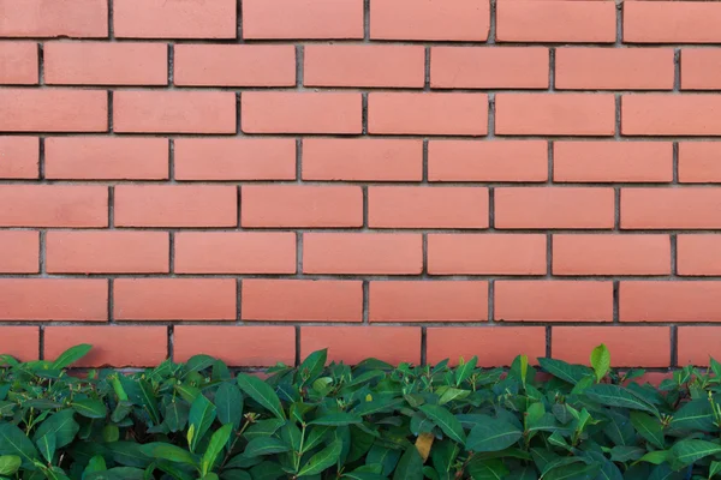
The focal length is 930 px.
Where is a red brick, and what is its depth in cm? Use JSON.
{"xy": [106, 159], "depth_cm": 170.1}
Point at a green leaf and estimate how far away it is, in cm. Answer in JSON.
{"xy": [445, 421], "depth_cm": 138.3}
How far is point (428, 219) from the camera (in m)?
1.716
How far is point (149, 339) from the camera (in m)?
1.711
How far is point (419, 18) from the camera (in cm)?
170.5
